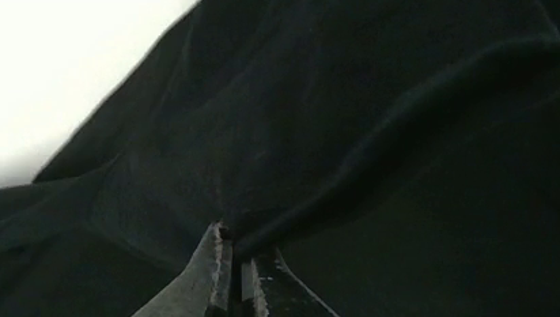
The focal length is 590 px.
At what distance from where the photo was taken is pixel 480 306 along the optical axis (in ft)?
0.877

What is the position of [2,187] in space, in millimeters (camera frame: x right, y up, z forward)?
(-196, -20, 401)

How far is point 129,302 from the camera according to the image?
14.21 inches

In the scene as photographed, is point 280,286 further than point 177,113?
No

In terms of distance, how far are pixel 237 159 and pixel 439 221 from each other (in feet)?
0.317

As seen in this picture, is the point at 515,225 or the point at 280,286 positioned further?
the point at 515,225

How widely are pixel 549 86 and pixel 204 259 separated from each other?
7.22 inches

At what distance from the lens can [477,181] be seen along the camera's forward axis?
10.30 inches

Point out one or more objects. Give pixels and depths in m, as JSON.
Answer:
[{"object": "black t-shirt", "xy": [422, 33], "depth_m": 0.251}]

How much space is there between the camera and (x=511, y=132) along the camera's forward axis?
0.255 meters

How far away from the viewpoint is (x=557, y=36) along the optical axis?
23.6 centimetres

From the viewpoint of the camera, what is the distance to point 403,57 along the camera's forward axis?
0.833 ft

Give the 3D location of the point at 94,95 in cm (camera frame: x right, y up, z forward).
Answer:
(-11.5, 3.8, 35.5)

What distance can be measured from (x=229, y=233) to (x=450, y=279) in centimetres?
17.1

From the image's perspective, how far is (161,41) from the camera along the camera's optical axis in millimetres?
327

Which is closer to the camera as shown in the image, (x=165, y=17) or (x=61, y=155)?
(x=165, y=17)

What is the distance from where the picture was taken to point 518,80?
0.795 feet

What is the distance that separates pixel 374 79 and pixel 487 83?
0.149 ft
